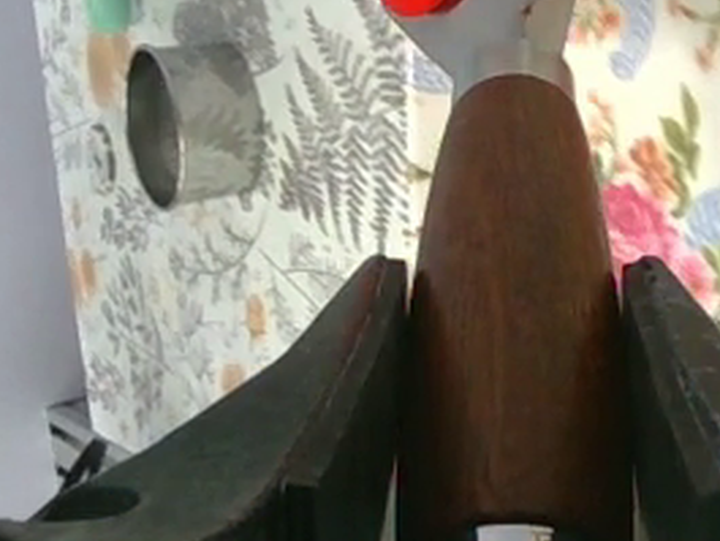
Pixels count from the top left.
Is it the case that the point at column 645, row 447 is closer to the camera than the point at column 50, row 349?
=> Yes
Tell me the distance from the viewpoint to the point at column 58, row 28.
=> 72.4 cm or so.
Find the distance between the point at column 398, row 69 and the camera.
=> Somewhere near 39.4 cm.
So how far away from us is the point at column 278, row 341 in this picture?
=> About 52.0 cm from the camera.
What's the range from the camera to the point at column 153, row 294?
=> Approximately 65.5 cm.
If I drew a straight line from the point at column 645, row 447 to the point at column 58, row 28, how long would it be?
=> That's roughly 67.3 cm.
